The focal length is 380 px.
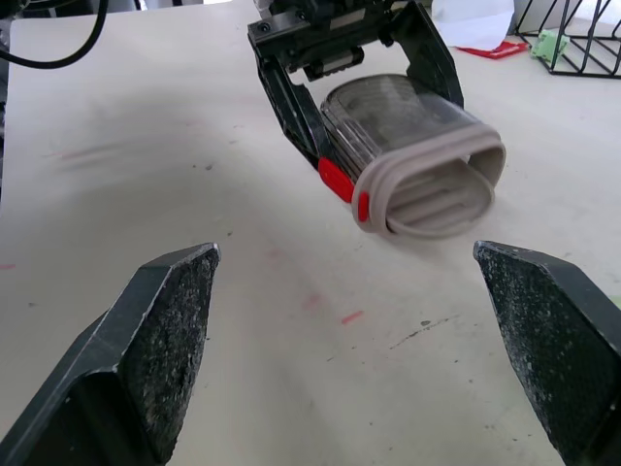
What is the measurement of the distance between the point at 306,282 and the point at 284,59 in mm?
111

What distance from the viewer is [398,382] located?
5.44 inches

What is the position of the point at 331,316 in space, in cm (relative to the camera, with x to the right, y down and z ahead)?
(0.8, 3.6, 16.2)

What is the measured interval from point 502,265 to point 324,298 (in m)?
0.092

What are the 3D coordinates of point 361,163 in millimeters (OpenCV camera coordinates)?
(22, -31, 169)

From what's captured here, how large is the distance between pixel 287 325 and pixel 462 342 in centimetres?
7.1

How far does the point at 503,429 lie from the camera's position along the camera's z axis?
123mm

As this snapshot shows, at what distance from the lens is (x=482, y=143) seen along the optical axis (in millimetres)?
166

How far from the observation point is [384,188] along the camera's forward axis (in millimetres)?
154

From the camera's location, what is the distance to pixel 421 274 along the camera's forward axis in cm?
18.4

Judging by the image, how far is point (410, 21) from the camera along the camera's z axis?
0.196 m

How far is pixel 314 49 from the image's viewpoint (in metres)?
0.193

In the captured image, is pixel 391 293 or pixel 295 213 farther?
pixel 295 213

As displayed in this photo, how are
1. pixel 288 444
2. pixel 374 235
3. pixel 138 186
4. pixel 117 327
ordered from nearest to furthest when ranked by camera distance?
pixel 117 327
pixel 288 444
pixel 374 235
pixel 138 186

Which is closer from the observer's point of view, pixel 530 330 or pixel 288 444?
pixel 530 330

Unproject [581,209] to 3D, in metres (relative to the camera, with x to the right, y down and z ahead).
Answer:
(0.162, -0.014, 0.225)

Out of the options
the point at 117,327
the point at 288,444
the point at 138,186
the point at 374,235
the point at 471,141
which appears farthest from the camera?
the point at 138,186

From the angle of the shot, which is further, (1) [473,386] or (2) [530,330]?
(1) [473,386]

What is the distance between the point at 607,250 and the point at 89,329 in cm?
23.5

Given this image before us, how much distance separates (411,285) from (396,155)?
0.202 feet

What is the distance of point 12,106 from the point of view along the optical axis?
34.5cm

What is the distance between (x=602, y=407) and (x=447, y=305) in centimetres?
11.0

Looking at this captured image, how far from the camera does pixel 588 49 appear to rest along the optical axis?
40.5cm
